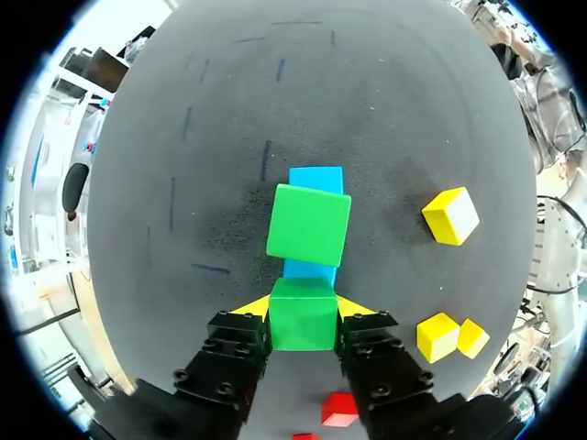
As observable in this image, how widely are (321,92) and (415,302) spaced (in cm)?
19.0

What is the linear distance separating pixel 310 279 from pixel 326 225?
0.04 m

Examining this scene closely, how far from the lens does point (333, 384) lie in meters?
0.14

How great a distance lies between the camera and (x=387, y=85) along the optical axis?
126 mm

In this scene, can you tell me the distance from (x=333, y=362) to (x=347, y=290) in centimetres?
7.5

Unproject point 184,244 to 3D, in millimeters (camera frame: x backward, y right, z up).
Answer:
(-141, -99, -17)

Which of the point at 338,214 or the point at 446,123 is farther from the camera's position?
the point at 446,123

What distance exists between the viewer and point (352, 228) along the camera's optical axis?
0.13 metres

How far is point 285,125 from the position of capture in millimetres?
133

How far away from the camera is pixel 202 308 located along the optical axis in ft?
0.47

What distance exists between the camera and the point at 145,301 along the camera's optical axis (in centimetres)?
14.7

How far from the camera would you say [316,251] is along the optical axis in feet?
0.25

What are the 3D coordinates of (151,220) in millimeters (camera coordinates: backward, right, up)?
(-142, -143, 4)

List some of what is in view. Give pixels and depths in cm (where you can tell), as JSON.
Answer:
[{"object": "blue cubes", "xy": [315, 180], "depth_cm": 10.4}, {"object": "red cube", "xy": [340, 411]}, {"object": "held green cube", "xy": [303, 324], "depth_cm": 7.7}]

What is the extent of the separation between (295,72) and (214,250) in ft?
0.54

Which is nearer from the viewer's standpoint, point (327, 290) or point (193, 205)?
point (327, 290)

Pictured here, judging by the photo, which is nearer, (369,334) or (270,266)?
(369,334)

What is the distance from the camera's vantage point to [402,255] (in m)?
0.13
